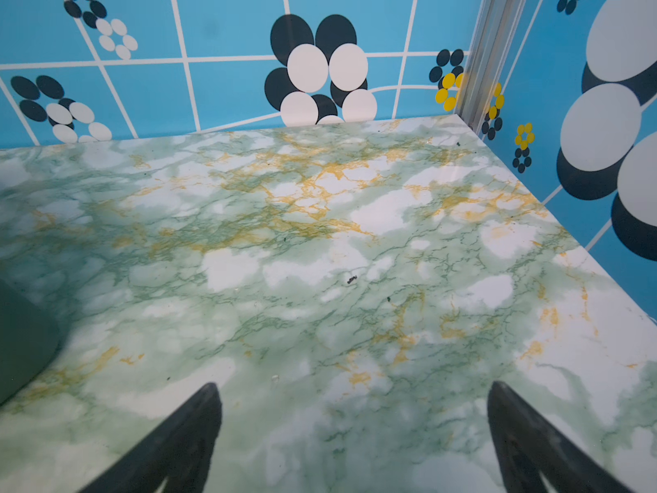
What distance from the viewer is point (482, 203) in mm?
266

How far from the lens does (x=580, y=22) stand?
0.26 meters

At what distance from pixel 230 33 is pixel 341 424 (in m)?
0.41

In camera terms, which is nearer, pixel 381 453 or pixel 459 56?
pixel 381 453

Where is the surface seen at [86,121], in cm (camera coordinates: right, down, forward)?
(-31.9, -15.6, 39.4)

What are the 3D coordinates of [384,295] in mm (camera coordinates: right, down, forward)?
(45, 35, 207)

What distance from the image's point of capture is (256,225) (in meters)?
0.26

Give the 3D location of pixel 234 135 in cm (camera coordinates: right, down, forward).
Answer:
(-12.0, -13.7, 37.0)

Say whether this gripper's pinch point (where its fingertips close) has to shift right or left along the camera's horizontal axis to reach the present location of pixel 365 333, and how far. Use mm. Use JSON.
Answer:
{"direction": "right", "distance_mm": 19}

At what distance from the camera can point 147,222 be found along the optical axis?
0.27m

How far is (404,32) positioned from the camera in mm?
358

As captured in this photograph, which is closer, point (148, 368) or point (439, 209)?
point (148, 368)

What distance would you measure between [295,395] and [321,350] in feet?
0.10

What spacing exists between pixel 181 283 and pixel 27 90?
352 millimetres

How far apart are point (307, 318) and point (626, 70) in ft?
1.14

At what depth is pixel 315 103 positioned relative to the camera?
407 mm

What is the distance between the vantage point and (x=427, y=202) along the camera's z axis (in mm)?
271

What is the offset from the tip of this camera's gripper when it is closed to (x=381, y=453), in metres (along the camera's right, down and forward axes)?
(0.021, 0.055, 0.053)

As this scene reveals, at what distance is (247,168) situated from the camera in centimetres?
32.1

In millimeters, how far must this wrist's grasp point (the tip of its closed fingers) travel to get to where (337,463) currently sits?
78

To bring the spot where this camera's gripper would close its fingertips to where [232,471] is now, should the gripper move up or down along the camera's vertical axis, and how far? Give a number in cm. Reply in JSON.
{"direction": "down", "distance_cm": 6.0}

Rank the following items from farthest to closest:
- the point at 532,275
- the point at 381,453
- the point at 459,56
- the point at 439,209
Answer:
the point at 459,56, the point at 439,209, the point at 532,275, the point at 381,453

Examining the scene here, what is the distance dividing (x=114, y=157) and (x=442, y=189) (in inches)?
14.90

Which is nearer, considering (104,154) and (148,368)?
(148,368)

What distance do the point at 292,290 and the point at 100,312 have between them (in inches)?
5.35

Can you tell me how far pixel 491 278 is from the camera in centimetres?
21.1

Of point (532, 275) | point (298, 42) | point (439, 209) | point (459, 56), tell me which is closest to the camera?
point (532, 275)
